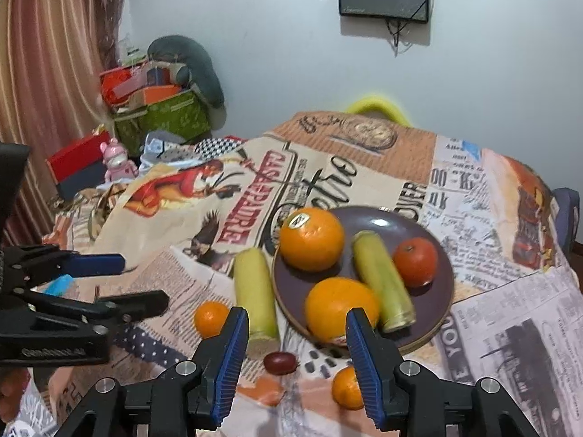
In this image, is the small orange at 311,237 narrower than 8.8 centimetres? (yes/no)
Yes.

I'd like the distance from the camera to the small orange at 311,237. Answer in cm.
Approx. 26 centimetres.

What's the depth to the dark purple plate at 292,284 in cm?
Approx. 28 centimetres.

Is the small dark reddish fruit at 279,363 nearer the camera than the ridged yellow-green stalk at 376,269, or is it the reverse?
The small dark reddish fruit.

